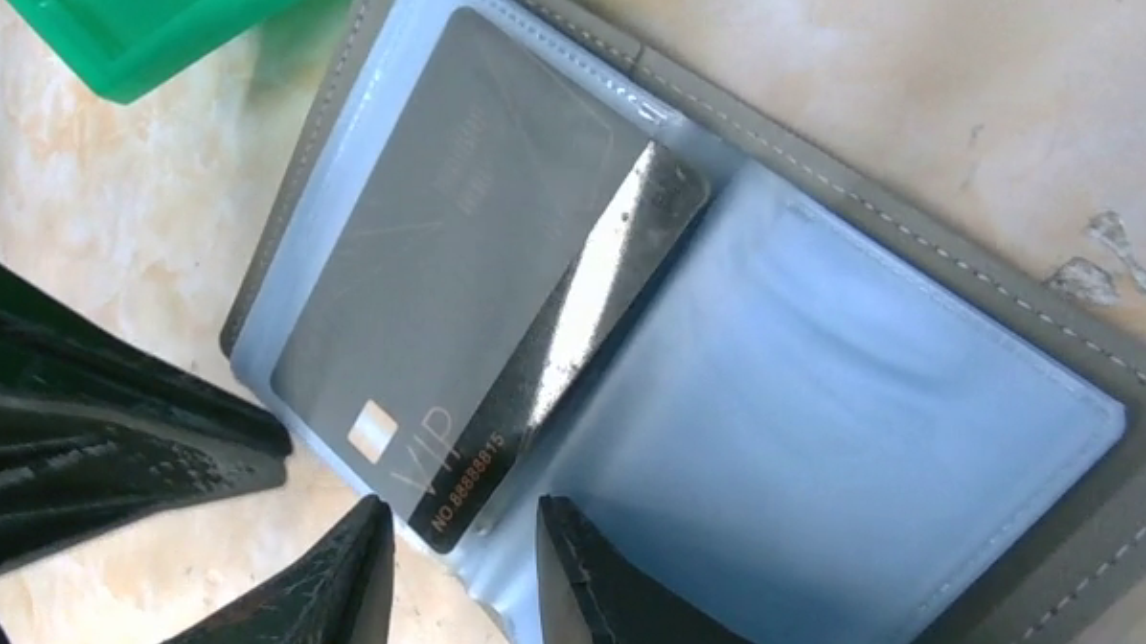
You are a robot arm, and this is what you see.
> Say the depth of the dark silvery credit card.
The dark silvery credit card sits about 140 mm away.
> Guess the length of the dark silvery credit card.
Probably 83 mm.
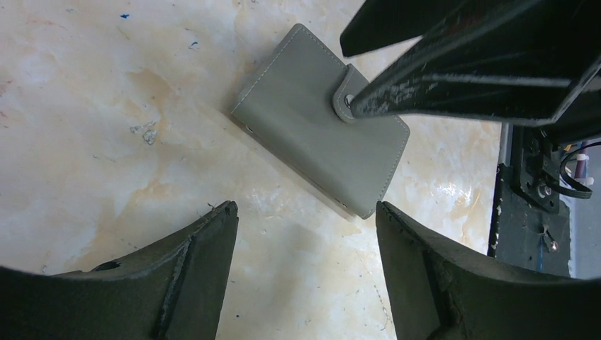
> Say the depth of the grey card holder.
The grey card holder sits about 184 mm away.
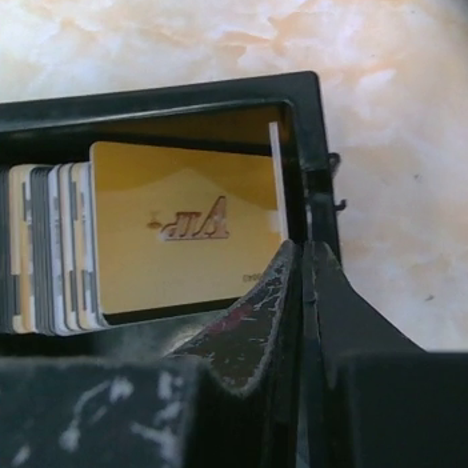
> Say the depth of the gold card at x=186, y=202.
The gold card at x=186, y=202 sits about 188 mm away.
